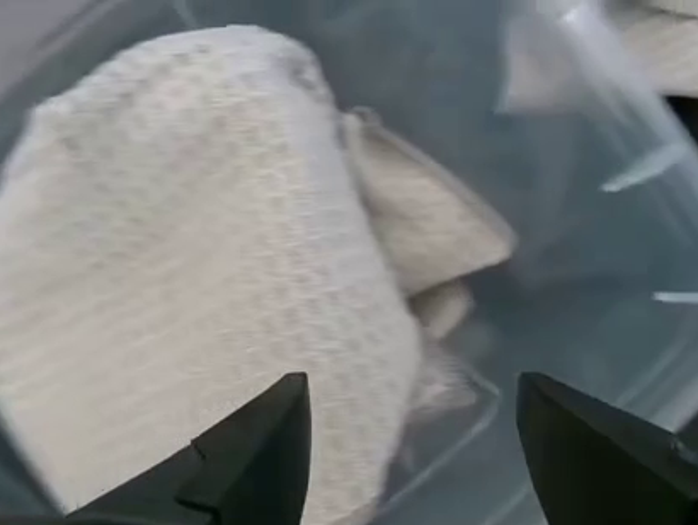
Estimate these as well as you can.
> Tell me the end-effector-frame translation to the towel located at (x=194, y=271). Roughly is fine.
Left: 6 cm, up: 1 cm and forward: 7 cm
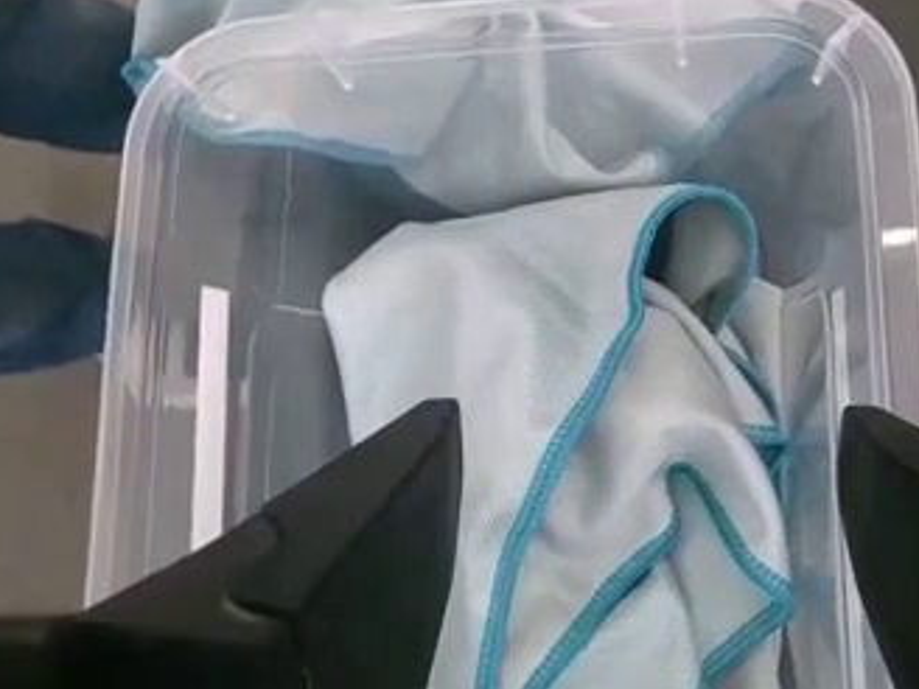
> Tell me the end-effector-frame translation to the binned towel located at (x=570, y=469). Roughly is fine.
Left: 1 cm, down: 8 cm and forward: 12 cm
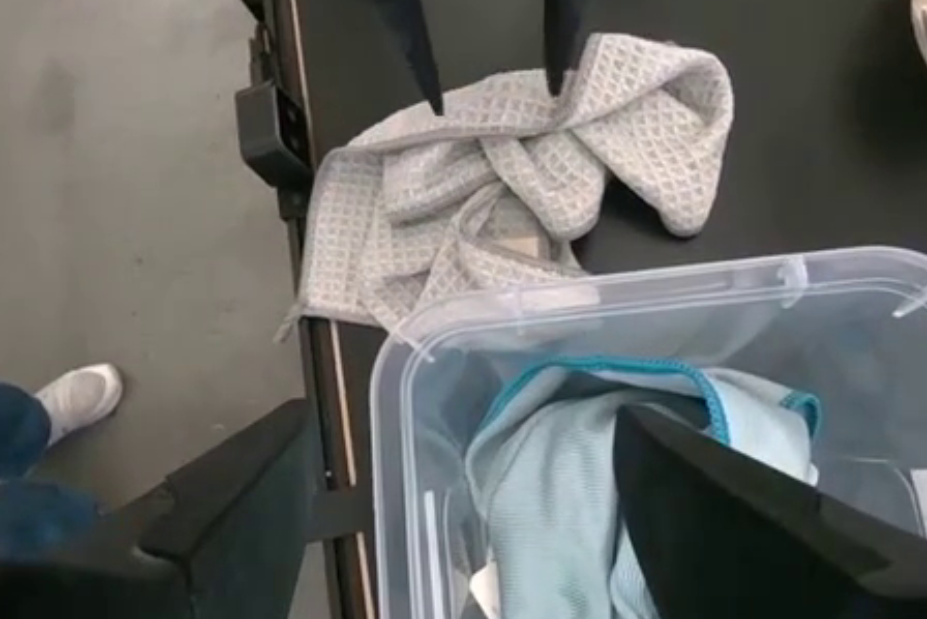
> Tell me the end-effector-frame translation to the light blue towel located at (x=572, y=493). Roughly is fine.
Right: 5 cm, down: 9 cm and forward: 11 cm
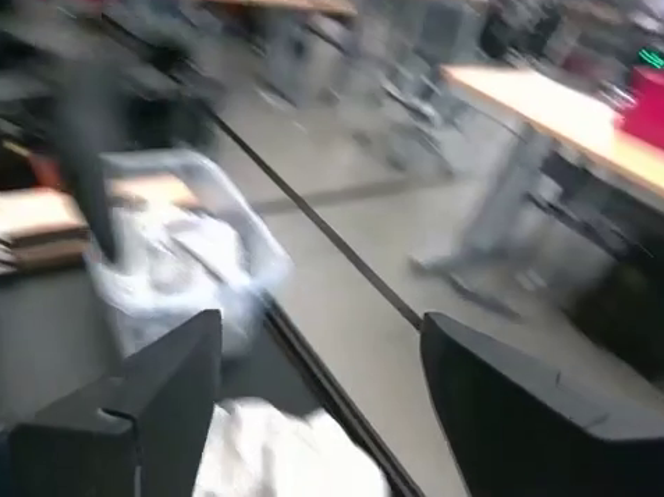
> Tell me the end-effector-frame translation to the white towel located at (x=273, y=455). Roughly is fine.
Left: 2 cm, down: 27 cm and forward: 23 cm
